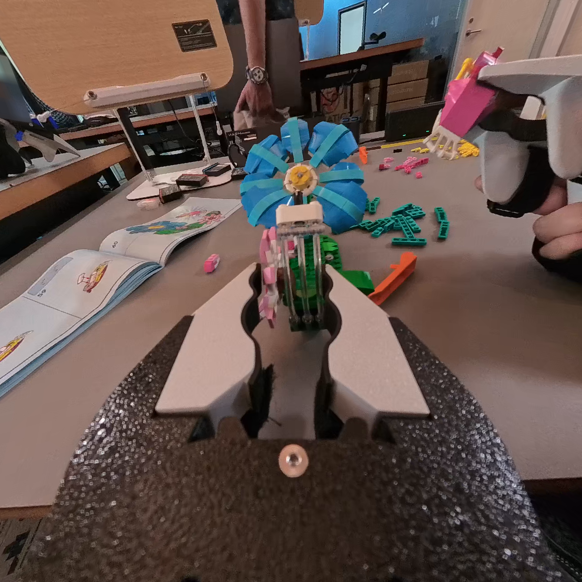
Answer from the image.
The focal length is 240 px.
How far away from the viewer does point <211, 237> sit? 32.5 cm
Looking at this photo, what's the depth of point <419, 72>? 314.4 cm
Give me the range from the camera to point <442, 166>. 40.2 cm
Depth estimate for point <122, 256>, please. 28.3 cm
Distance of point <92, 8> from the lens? 38.2 cm
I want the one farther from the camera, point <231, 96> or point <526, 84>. Point <231, 96>
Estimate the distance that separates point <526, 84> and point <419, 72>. 432.1 cm
